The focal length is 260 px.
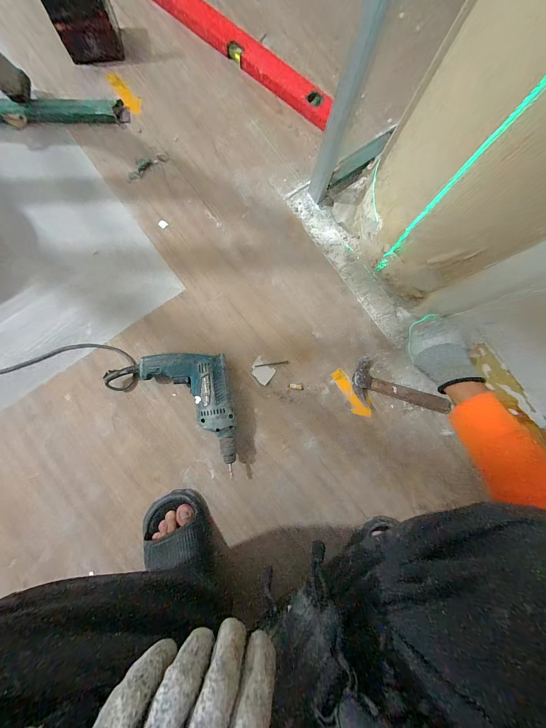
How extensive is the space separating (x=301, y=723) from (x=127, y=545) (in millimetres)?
478

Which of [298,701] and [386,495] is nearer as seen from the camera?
[298,701]

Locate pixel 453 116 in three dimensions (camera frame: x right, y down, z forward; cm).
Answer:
(22.8, -31.1, 32.5)

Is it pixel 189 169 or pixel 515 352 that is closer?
pixel 515 352

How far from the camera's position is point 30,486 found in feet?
1.707

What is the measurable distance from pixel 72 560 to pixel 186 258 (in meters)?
0.655

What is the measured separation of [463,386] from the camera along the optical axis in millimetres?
413

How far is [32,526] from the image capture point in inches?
20.22

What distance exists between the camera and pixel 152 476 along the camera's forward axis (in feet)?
1.758

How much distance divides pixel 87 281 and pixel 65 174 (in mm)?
245

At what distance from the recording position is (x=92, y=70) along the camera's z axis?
595 millimetres

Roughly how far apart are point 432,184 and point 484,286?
188mm

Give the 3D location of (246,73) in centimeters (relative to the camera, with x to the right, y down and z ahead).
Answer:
(-6.3, -70.1, 62.1)

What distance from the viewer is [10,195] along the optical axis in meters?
0.556

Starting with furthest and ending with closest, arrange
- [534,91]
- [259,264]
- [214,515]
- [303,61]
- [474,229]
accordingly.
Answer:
1. [303,61]
2. [259,264]
3. [214,515]
4. [474,229]
5. [534,91]

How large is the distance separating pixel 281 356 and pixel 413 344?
0.857ft

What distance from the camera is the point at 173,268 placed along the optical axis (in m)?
0.566

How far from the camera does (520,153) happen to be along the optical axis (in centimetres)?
27.5

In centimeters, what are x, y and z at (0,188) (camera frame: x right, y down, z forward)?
(-58.5, -37.7, 55.3)

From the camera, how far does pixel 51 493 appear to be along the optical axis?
1.721 feet

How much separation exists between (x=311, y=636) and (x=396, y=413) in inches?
18.32

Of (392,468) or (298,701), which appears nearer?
(298,701)

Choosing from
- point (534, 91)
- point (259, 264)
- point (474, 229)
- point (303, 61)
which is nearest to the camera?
point (534, 91)
